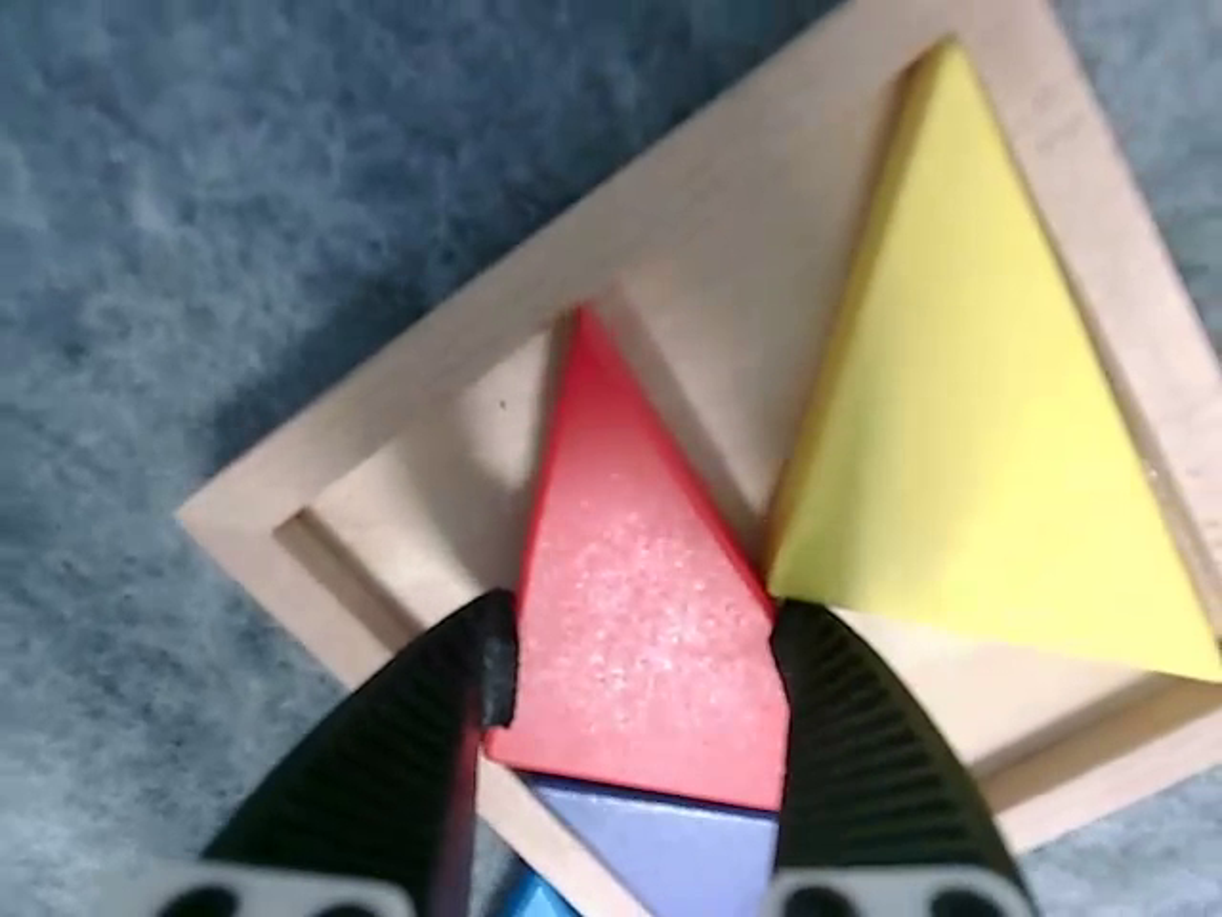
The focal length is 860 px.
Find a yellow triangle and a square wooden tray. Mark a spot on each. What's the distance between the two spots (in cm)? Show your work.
Yellow triangle: pixel (974, 440), depth ≈ 11.1 cm
Square wooden tray: pixel (270, 512), depth ≈ 11.6 cm
Difference across the image ≈ 9.4 cm
Depth difference = 11.6 − 11.1 = 0.5 cm
Distance = √(difference across the image² + depth difference²) = √(9.4² + 0.5²) = 9.4 cm
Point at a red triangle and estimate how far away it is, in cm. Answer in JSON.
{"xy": [631, 575], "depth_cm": 11.5}
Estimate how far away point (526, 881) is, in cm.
14.8
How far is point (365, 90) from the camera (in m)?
0.102
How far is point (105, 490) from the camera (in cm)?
12.5
